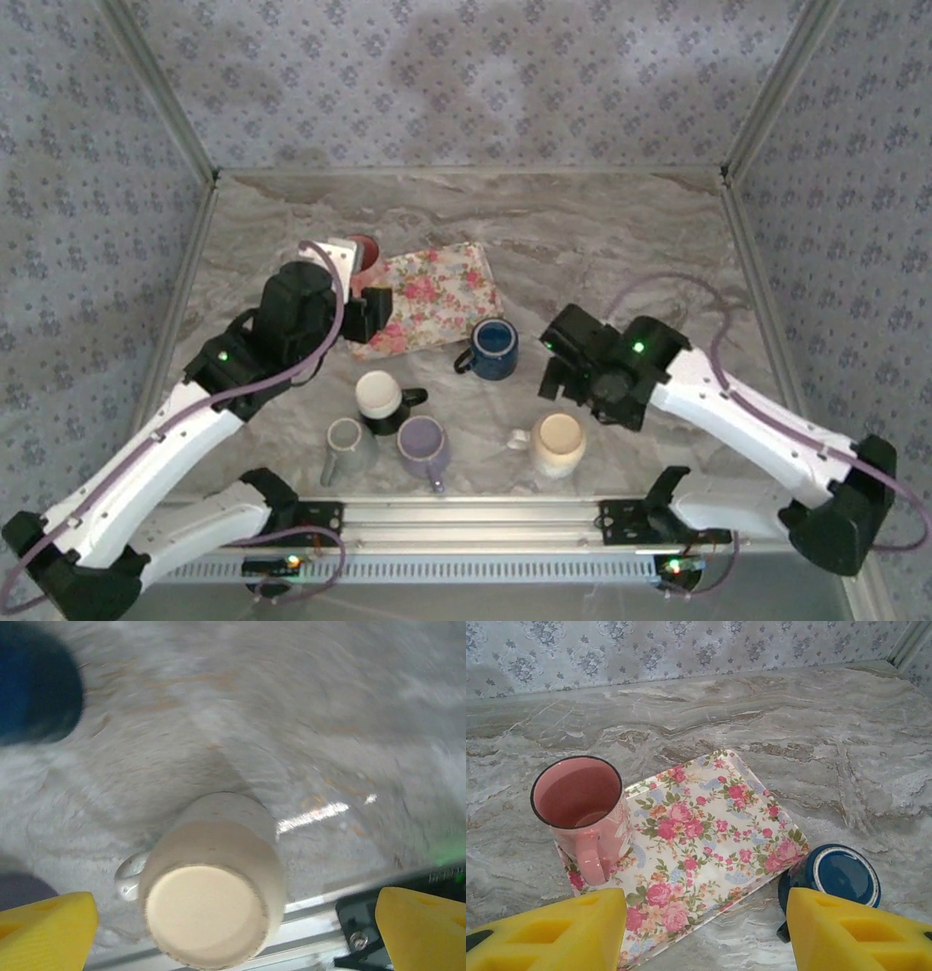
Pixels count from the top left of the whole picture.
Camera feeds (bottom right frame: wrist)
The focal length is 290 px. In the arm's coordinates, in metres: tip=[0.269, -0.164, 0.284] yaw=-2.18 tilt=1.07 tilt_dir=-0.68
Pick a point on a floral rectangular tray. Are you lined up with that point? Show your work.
Floral rectangular tray: at (707, 832)
Going straight down, the gripper lands at: (677, 970)
Gap right in the picture ≈ 0.033 m
Gap up in the picture ≈ 0.166 m
Picture right, in the arm's axes = (cos(yaw), sin(yaw)) = (cos(-2.18), sin(-2.18)) = (-0.572, -0.820)
Picture up, in the arm's axes = (-sin(yaw), cos(yaw)) = (0.820, -0.572)
Move = gap right × picture right + gap up × picture up = 0.033 × (-0.572, -0.820) + 0.166 × (0.820, -0.572) = (0.117, -0.122) m
Target = tip + move = (0.269, -0.164) + (0.117, -0.122) = (0.386, -0.286) m
Distance to move = √(0.117² + (-0.122)²) = 0.169 m
Lined up (within 0.02 m)? 0.169 ≥ 0.02, so no
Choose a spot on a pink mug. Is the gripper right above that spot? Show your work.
Pink mug: at (583, 811)
Going straight down, the gripper lands at: (677, 970)
Gap right in the picture ≈ -0.127 m
Gap up in the picture ≈ 0.168 m
Picture right, in the arm's axes = (cos(yaw), sin(yaw)) = (cos(-2.18), sin(-2.18)) = (-0.572, -0.820)
Picture up, in the arm's axes = (-sin(yaw), cos(yaw)) = (0.820, -0.572)
Move = gap right × picture right + gap up × picture up = -0.127 × (-0.572, -0.820) + 0.168 × (0.820, -0.572) = (0.210, 0.008) m
Target = tip + move = (0.269, -0.164) + (0.210, 0.008) = (0.479, -0.156) m
Distance to move = √(0.210² + 0.008²) = 0.210 m
Lined up (within 0.02 m)? 0.210 ≥ 0.02, so no
